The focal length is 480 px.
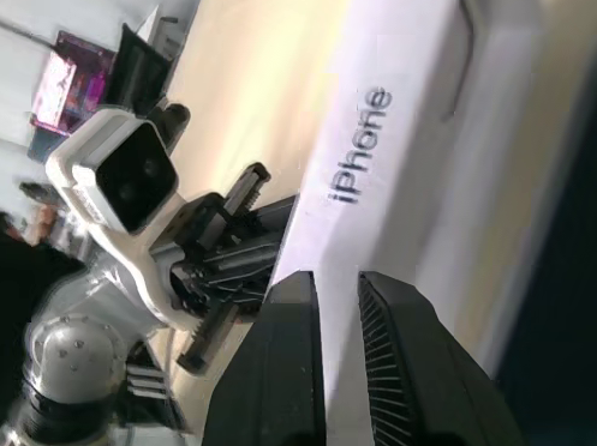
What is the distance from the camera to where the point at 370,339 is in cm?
8.3

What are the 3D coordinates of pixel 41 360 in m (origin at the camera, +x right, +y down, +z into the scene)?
(-0.154, 0.083, 0.277)

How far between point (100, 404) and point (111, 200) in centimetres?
16.6

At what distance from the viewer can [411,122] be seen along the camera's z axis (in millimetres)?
125

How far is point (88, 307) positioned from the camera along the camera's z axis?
0.923ft

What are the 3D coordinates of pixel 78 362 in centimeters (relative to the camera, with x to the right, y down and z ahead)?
(-13.4, 8.5, 28.2)

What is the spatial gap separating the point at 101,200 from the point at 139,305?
0.319 ft

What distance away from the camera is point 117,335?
28.9 centimetres

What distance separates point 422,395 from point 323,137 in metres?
0.090

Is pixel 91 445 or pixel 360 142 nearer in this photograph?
pixel 360 142

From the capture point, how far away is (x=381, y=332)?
7.6 centimetres

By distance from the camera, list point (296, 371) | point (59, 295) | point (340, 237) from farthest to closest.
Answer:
1. point (59, 295)
2. point (340, 237)
3. point (296, 371)

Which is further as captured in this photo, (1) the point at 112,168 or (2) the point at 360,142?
(1) the point at 112,168

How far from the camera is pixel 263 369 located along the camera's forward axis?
0.064 meters

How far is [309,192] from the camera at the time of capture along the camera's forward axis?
0.135 metres

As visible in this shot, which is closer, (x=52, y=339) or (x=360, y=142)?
(x=360, y=142)

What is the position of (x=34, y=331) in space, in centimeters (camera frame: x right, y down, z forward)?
(-16.2, 6.7, 28.3)

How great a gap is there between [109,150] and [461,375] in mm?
182

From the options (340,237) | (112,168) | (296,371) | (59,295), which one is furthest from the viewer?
(59,295)

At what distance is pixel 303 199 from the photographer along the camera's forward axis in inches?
5.34

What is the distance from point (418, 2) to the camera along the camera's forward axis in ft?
0.436

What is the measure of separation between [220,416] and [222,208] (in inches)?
6.98

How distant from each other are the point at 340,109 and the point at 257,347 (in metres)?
0.086
